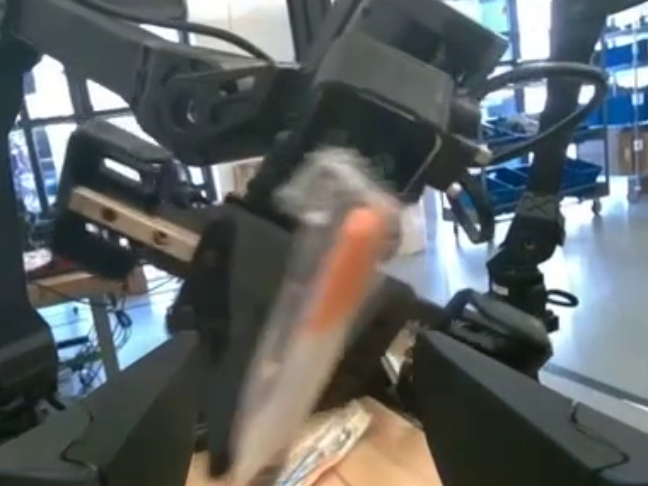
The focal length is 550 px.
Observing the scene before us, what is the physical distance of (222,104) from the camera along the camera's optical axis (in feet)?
0.872

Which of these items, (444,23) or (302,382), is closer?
(302,382)

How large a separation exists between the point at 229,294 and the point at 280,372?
3.8cm

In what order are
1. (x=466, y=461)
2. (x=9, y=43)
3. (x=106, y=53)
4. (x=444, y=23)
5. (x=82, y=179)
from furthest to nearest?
(x=9, y=43)
(x=106, y=53)
(x=444, y=23)
(x=82, y=179)
(x=466, y=461)

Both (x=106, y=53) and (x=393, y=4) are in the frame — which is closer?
(x=393, y=4)

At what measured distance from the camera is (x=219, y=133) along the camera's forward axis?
270 mm

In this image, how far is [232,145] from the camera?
0.274 metres

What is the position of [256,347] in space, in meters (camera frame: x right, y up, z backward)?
(-0.019, -0.030, -0.156)

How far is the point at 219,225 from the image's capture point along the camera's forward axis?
17.8cm

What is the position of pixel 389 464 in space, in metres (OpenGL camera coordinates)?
(0.056, -0.192, -0.481)

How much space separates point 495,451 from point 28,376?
0.479 meters

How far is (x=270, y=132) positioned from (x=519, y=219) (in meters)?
0.487

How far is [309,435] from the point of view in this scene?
1.701ft

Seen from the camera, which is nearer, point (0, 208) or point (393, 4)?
point (393, 4)

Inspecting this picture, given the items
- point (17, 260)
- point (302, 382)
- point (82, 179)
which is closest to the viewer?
point (302, 382)

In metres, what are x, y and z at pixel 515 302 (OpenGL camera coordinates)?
(0.239, -0.076, -0.720)

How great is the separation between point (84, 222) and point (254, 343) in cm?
10.0

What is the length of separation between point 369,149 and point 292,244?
0.047m

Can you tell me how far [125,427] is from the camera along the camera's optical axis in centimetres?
6.3

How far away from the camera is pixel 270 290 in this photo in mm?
168

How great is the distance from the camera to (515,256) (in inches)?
27.72

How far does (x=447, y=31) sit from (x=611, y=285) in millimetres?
3749

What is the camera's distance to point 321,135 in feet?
0.644
